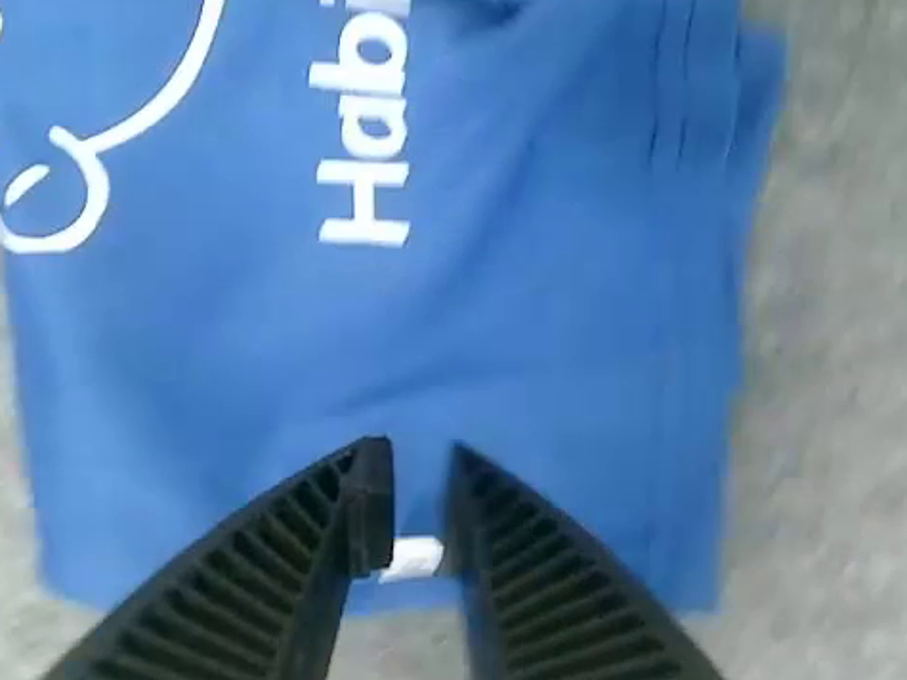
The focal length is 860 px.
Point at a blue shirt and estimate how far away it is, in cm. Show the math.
Pixel: (377, 249)
Opposite edges: (4, 273), (739, 286)
Apparent size = √((739 − 4)² + (286 − 273)²) = 735 px
Actual size ≈ 17.1 cm
Depth = focal length × actual size / apparent size = 860 × 17.1 / 735 = 20.0 cm
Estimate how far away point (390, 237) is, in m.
0.195
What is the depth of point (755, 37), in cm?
19.7
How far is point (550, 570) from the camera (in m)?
0.102
